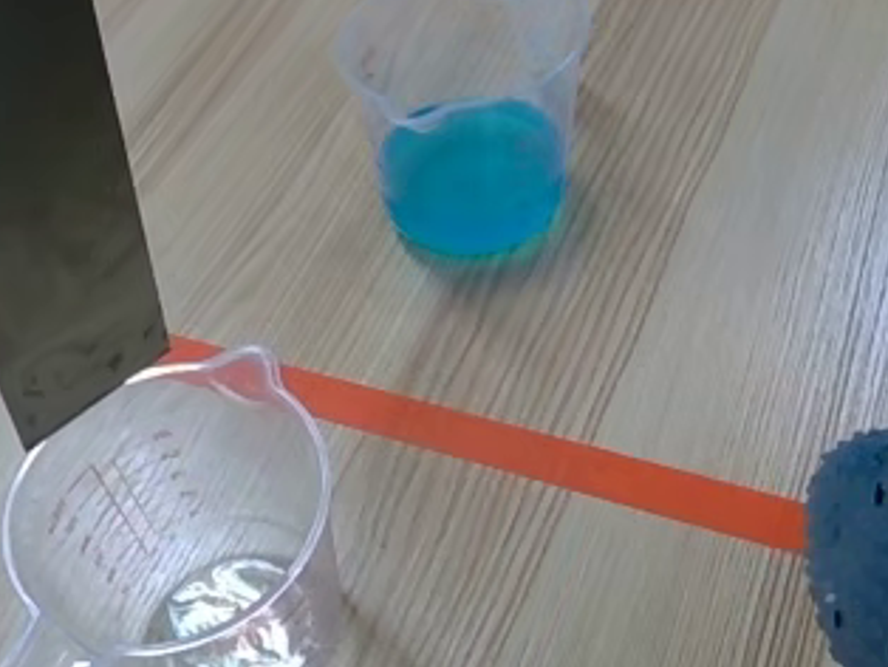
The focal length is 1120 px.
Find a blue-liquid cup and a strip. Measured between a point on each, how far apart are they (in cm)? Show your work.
Blue-liquid cup: at (456, 57), depth: about 46.9 cm
Strip: at (728, 510), depth: about 36.4 cm
Offset across the image: about 19.8 cm
Depth offset = 46.9 - 36.4 = 10.5 cm
Distance = sqrt(offset across the image^2 + depth offset^2) = sqrt(19.8^2 + 10.5^2) = 22.4 cm
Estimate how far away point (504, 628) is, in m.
0.356
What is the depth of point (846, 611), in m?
0.106
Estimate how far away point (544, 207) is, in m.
0.442
